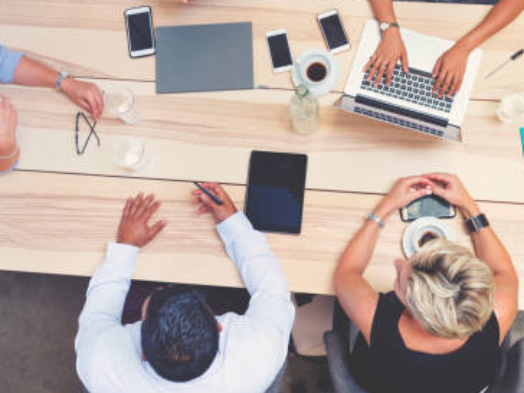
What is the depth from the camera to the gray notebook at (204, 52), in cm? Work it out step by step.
Edge pixels: (154, 58), (253, 58)
Physical size across the line of sight ≈ 32.5 cm
Apparent size = 253 - 154 = 99 px
Focal length ≈ 520 px
Depth = focal length * physical size / apparent size = 520 * 32.5 / 99 = 170.7 cm
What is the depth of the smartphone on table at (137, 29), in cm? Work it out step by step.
Edge pixels: (137, 6), (143, 58)
Physical size across the line of sight ≈ 17.3 cm
Apparent size = sqrt((143 - 137)^2 + (58 - 6)^2) = 52 px
Depth = focal length * physical size / apparent size = 520 * 17.3 / 52 = 173.0 cm
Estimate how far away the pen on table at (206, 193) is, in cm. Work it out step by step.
Edge pixels: (194, 182), (222, 203)
Physical size across the line of sight ≈ 10.5 cm
Apparent size = sqrt((222 - 194)^2 + (203 - 182)^2) = 35 px
Depth = focal length * physical size / apparent size = 520 * 10.5 / 35 = 156.0 cm
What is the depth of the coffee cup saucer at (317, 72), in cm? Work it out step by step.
Edge pixels: (291, 72), (339, 72)
Physical size across the line of sight ≈ 15.4 cm
Apparent size = 339 - 291 = 48 px
Depth = focal length * physical size / apparent size = 520 * 15.4 / 48 = 166.8 cm
